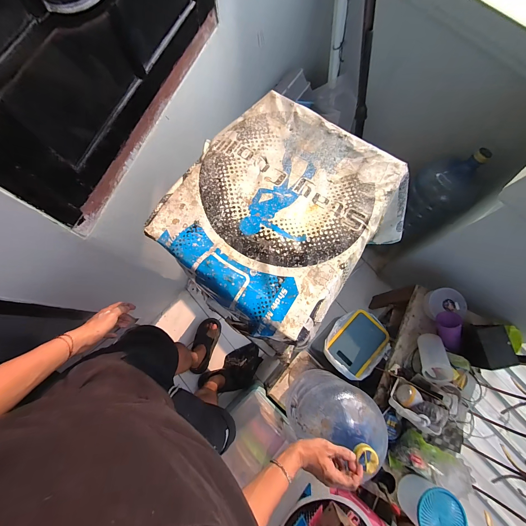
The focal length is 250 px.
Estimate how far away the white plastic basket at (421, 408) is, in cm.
84.8
